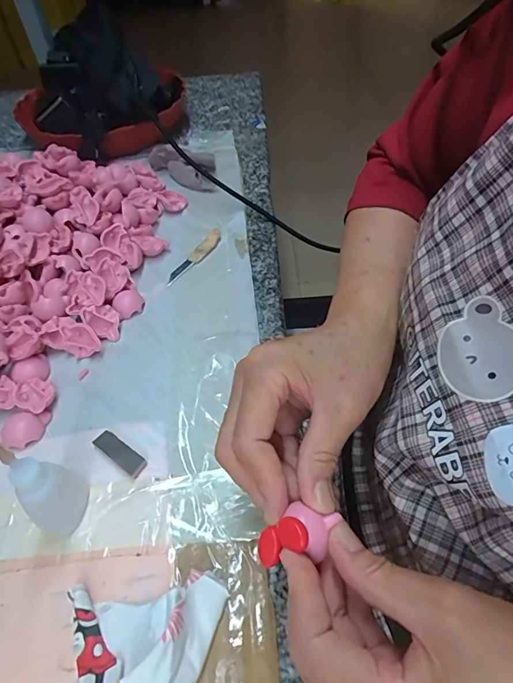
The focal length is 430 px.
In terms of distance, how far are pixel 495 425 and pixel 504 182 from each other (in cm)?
11.5

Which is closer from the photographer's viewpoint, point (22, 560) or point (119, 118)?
point (22, 560)

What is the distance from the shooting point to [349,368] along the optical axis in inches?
8.88

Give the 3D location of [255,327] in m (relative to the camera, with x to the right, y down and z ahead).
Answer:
(-0.001, -0.012, 0.377)

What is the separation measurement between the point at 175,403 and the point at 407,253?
0.660ft

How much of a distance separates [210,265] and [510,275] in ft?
0.971

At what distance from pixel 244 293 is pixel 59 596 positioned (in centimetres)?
26.9

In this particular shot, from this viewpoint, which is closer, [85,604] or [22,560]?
[85,604]

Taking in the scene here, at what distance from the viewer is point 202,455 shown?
0.300 metres

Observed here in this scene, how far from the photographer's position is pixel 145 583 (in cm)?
24.9

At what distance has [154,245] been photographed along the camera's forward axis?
17.16 inches

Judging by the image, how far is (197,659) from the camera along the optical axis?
8.59 inches

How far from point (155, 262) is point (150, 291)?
43mm

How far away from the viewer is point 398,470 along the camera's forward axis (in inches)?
9.20

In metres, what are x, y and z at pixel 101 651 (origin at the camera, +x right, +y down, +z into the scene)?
(-0.080, 0.159, 0.219)

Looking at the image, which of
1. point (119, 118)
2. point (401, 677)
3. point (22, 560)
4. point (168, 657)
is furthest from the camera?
point (119, 118)

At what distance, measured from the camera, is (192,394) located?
1.082 ft

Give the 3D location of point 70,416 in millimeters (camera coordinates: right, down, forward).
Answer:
(-142, 57, 325)

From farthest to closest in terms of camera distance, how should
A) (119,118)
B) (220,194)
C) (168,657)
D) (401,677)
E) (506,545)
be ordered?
(119,118), (220,194), (168,657), (506,545), (401,677)

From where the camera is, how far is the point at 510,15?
0.220 m

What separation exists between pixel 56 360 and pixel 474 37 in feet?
1.235

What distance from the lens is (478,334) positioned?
201 millimetres

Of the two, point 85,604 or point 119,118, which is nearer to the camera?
point 85,604
